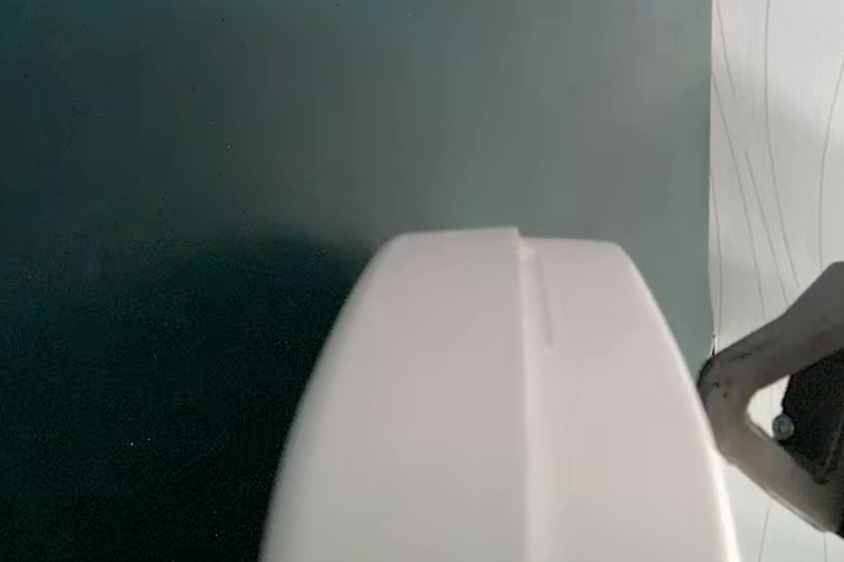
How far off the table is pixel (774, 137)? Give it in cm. 4.6
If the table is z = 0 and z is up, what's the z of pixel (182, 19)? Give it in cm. 0.0
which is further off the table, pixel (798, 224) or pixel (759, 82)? pixel (798, 224)
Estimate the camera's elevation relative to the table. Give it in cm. 6.7
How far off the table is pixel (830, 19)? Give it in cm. 8.5
